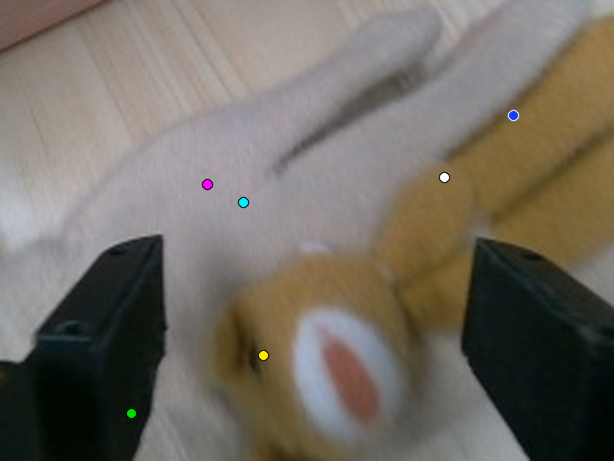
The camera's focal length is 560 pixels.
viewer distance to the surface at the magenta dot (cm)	13.4
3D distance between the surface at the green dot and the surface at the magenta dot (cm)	6.9
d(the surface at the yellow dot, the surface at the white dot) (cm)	6.3
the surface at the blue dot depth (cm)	14.6
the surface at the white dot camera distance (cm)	14.1
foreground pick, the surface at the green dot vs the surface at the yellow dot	surface at the green dot
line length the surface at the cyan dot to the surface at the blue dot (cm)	7.2
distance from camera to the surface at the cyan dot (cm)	13.5
